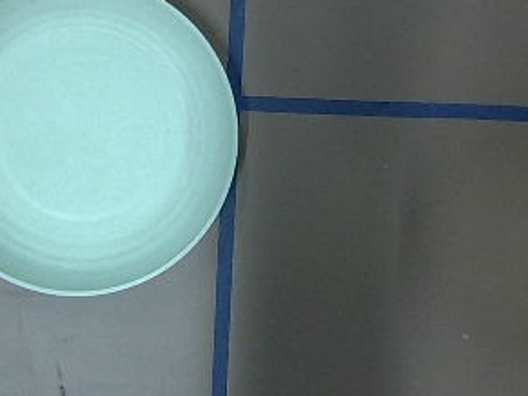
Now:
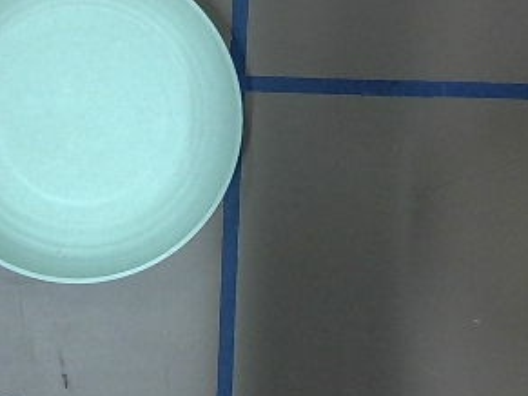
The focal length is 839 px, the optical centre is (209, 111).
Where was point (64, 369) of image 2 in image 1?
[61, 381]
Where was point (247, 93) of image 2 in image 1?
[243, 113]
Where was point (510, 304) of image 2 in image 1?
[498, 320]
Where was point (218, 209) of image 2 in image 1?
[214, 225]
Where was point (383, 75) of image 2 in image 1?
[375, 96]
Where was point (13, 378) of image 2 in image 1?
[12, 389]
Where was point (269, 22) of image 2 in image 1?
[264, 44]
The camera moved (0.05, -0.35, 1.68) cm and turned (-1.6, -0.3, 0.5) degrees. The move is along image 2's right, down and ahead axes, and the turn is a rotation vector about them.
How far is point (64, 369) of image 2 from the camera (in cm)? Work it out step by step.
Match in image 1: (61, 381)
Lens distortion: small
Without the rotation = (61, 381) rotated by (1.6, 0.3, -0.5) degrees = (69, 356)
Parallax in y = 356 - 369 = -13 px
Pixels from centre = 356 - 111 = 245 px
Depth = (focal length × move down - pixels from centre × move ahead) / parallax = (839 × (-0.35) - 245 × 1.68) / (-13) = (-293.65 - 411.6) / (-13) = -705.25 / (-13) = 54.2 cm
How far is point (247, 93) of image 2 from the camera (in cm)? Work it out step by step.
Match in image 1: (243, 113)
Lens distortion: small
Without the rotation = (243, 113) rotated by (1.6, 0.3, -0.5) degrees = (247, 89)
Parallax in y = 89 - 93 = -4 px, too small to triangulate
Estimated depth ≈ 53.1 cm
